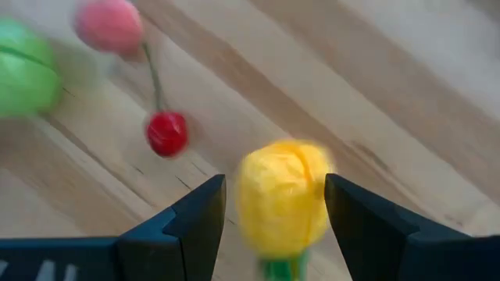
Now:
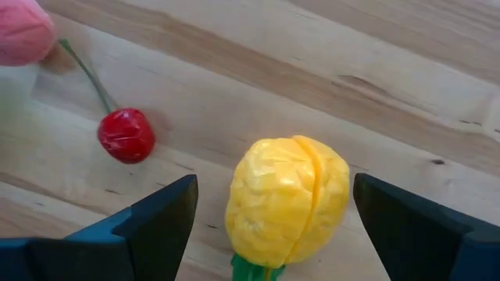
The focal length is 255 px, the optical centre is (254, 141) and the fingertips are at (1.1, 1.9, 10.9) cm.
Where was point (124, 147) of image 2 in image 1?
[163, 143]
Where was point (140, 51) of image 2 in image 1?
[198, 67]
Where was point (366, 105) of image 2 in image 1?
[368, 174]
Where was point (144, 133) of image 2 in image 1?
[181, 136]
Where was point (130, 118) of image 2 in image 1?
[174, 122]
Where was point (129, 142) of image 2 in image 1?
[167, 141]
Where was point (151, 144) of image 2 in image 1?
[182, 145]
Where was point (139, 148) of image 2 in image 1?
[173, 147]
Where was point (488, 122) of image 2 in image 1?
[470, 225]
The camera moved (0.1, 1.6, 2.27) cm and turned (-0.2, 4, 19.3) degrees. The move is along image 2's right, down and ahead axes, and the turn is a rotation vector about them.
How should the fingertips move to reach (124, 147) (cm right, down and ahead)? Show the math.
In image 1: (163, 143)
Lens distortion: small
Corrected for the turn = (163, 143) rotated by (0.2, -4, -19.3) degrees = (149, 176)
Disparity in y = 176 - 147 = 29 px
Pixels from centre = 176 - 141 = 35 px
Depth = (focal length * move down - pixels from centre * move ahead) / disparity = (255 * 1.6 - 35 * 2.27) / 29 = (408 - 79.45) / 29 = 328.55 / 29 = 11.3 cm
Right of the camera = (x - centre x) * depth / focal length = (124 - 254) * 11.3 / 255 = -5.8 cm
Down from the camera = (y - centre y) * depth / focal length = (147 - 141) * 11.3 / 255 = 0.3 cm
Offset = (right, down, depth) - fingertips = (-5.8, 0.3, 11.3) - (1.1, 1.9, 10.9) = (-6.9, -1.6, 0.4) cm
Between the fingers? no
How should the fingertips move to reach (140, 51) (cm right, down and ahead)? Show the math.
In image 1: (198, 67)
Lens distortion: small
Corrected for the turn = (198, 67) rotated by (0.2, -4, -19.3) degrees = (157, 91)
Disparity in y = 91 - 51 = 40 px
Pixels from centre = 91 - 141 = -50 px
Depth = (focal length * move down - pixels from centre * move ahead) / disparity = (255 * 1.6 - (-50) * 2.27) / 40 = (408 - (-113.5)) / 40 = 521.5 / 40 = 13.0 cm
Right of the camera = (x - centre x) * depth / focal length = (140 - 254) * 13.0 / 255 = -5.8 cm
Down from the camera = (y - centre y) * depth / focal length = (51 - 141) * 13.0 / 255 = -4.6 cm
Offset = (right, down, depth) - fingertips = (-5.8, -4.6, 13.0) - (1.1, 1.9, 10.9) = (-6.9, -6.5, 2.1) cm
Between the fingers? no
